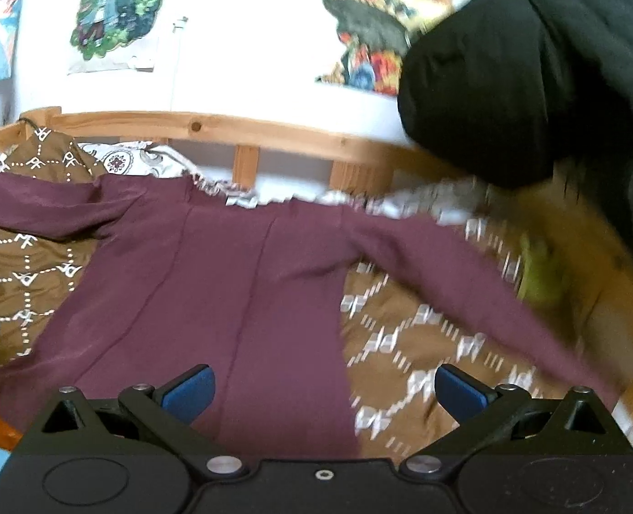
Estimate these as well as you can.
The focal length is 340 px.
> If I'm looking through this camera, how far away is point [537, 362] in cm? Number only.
29.6
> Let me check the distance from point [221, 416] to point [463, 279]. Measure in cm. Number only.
30.5
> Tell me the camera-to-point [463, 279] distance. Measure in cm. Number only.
37.6
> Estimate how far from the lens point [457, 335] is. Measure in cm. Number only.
35.0
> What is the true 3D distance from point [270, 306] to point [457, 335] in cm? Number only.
21.8
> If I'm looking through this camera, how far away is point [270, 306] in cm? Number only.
39.2
